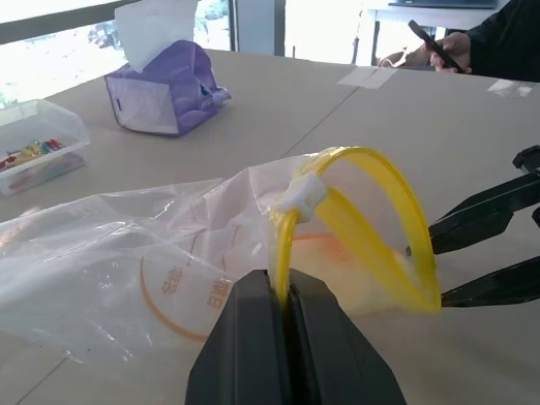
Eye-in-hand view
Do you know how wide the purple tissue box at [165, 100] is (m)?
~0.081 m

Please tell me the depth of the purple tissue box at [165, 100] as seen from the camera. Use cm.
~42.4 cm

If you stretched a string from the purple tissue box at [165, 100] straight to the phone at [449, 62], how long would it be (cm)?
~67.3 cm

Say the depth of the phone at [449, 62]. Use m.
~0.803 m

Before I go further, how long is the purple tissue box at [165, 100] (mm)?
~125 mm

